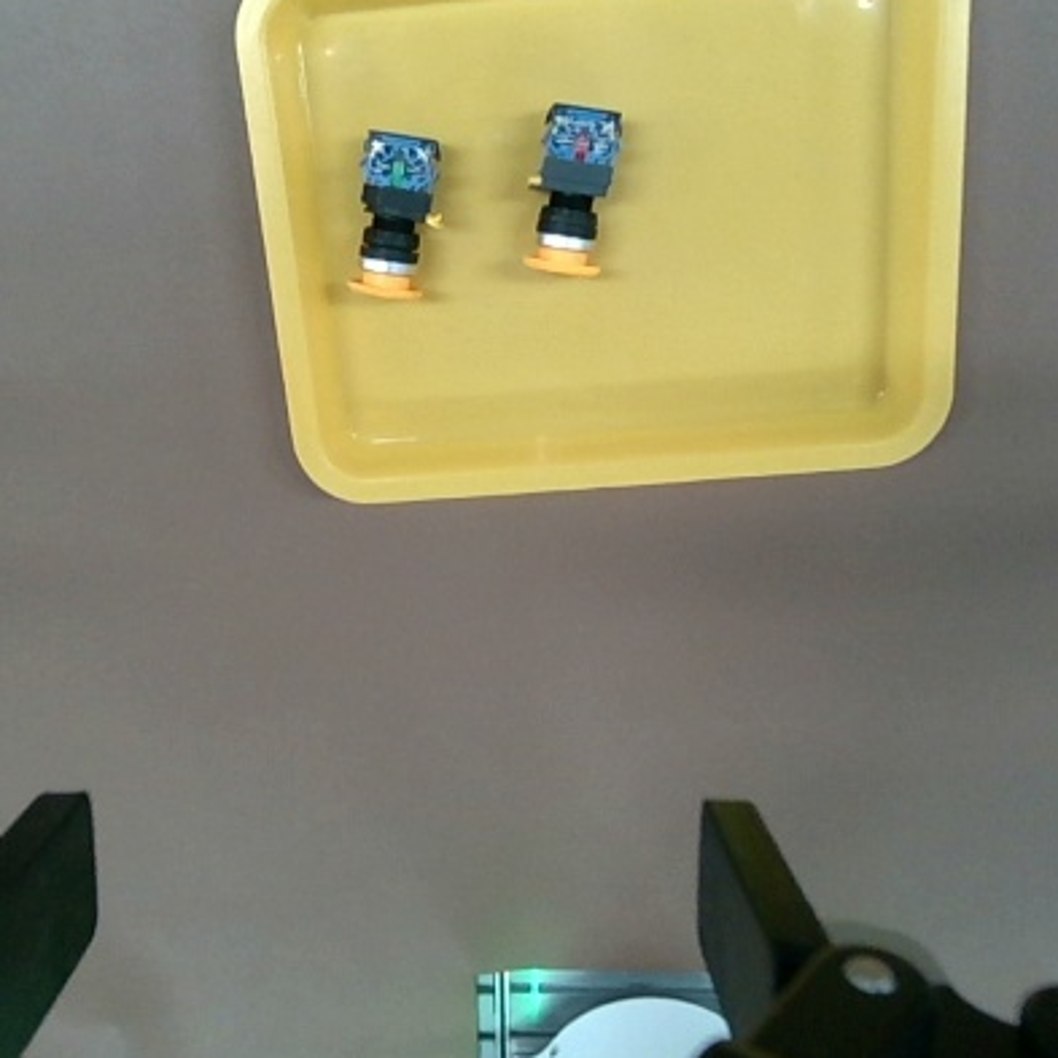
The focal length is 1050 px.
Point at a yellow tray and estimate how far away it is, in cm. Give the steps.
Pixel: (760, 329)
Endpoints: (265, 236), (960, 174)
Apparent size = √((960 - 265)² + (236 - 174)²) = 698 px
Physical size ≈ 33.0 cm
Depth = focal length · physical size / apparent size = 1050 · 33.0 / 698 = 49.6 cm
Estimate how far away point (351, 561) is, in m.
0.583
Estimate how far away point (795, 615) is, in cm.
58.1
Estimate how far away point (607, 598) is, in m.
0.583
